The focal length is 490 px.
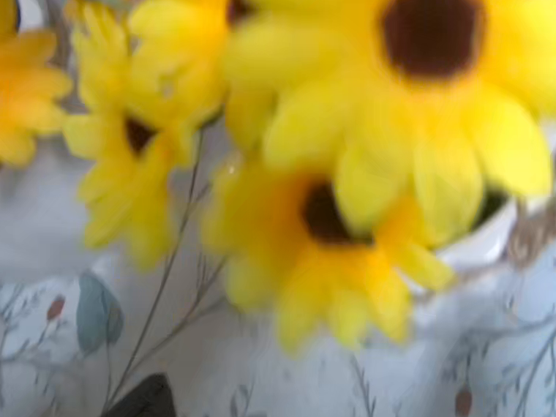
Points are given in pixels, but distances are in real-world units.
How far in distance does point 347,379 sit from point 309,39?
146 millimetres

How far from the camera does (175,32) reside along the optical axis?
81 mm

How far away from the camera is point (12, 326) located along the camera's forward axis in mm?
224

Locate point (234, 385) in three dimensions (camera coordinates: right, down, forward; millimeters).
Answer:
(-12, 56, 192)

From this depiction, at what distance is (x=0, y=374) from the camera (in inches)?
8.58

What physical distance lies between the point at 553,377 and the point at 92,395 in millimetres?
159

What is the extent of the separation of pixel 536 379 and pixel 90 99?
154 millimetres

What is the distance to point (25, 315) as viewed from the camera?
0.22 metres

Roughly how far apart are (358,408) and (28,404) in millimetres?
115

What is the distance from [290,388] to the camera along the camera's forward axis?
0.19 meters

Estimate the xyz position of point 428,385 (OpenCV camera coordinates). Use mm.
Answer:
(52, 56, 171)

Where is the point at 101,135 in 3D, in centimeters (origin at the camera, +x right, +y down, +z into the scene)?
(-2.8, -1.2, 9.3)

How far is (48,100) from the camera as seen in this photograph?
0.12m

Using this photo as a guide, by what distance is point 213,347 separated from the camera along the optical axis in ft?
0.65

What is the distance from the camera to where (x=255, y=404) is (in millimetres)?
188

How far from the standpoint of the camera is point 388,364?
0.582ft
